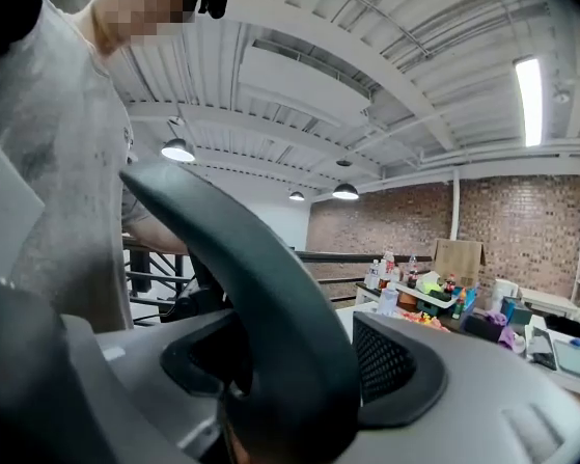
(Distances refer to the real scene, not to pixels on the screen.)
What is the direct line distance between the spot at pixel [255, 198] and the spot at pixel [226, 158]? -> 2.06 m
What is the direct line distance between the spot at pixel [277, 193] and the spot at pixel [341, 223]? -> 2.78 m
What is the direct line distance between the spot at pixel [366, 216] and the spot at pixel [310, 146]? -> 2.36 m
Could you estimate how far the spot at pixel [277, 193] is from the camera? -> 6.08 m
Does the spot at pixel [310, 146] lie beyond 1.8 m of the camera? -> yes
